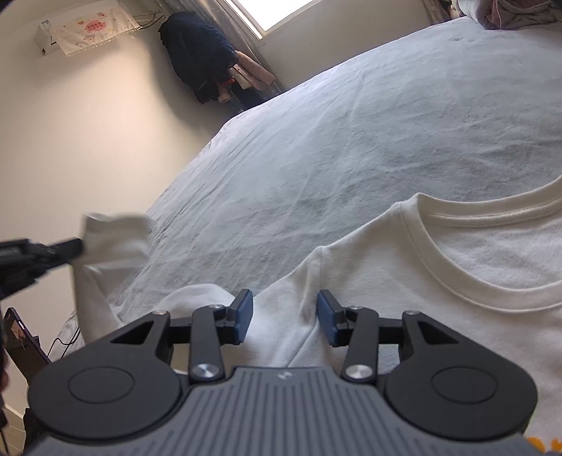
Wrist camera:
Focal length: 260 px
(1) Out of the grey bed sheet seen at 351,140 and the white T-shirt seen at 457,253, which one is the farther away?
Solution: the grey bed sheet
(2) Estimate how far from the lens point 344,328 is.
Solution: 9.4 cm
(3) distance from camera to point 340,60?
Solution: 179.9 cm
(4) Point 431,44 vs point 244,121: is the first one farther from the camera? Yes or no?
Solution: no
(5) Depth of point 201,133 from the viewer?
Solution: 209.8 cm
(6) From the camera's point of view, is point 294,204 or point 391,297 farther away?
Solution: point 294,204
